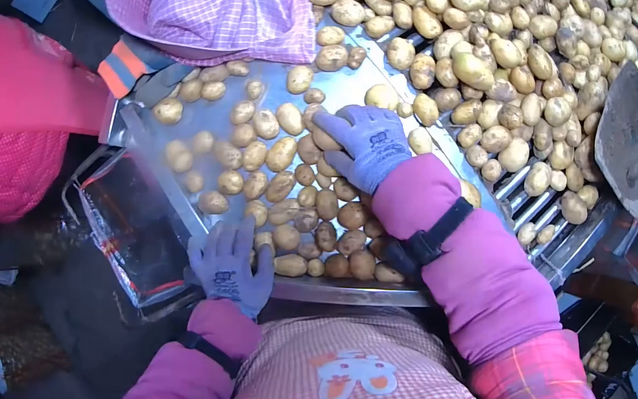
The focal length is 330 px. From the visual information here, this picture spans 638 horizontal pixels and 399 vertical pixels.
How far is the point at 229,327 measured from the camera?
0.372 metres

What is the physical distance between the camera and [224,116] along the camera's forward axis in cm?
51.0

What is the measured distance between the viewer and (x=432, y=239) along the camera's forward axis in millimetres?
332

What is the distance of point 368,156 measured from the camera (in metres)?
0.373

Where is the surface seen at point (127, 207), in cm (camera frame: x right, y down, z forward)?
(-48.9, 2.5, 75.5)

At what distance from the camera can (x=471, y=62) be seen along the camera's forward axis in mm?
393

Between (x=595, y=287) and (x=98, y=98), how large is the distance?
1712 mm

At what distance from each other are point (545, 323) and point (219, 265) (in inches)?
15.31

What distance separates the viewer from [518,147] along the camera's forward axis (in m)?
0.433

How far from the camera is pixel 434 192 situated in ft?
1.070

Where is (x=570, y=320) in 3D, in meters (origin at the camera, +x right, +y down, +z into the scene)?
(0.756, 0.376, 0.744)

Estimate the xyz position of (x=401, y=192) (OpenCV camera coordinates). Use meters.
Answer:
(0.084, -0.007, 0.331)

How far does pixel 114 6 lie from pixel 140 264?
47.5 centimetres

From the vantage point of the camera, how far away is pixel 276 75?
48.6cm

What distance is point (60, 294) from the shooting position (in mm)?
1262
